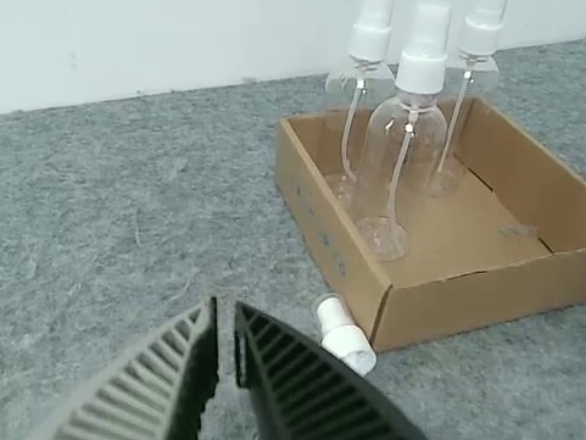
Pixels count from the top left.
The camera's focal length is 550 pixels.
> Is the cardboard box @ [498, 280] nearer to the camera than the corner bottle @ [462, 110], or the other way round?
The cardboard box
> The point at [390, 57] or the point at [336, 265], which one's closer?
The point at [336, 265]
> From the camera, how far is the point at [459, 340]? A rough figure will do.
308 mm
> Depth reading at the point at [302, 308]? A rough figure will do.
320 mm
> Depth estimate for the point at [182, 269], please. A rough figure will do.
338 mm
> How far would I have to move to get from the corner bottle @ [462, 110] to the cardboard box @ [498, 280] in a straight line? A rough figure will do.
169 mm
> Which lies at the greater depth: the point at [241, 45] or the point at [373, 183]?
The point at [241, 45]
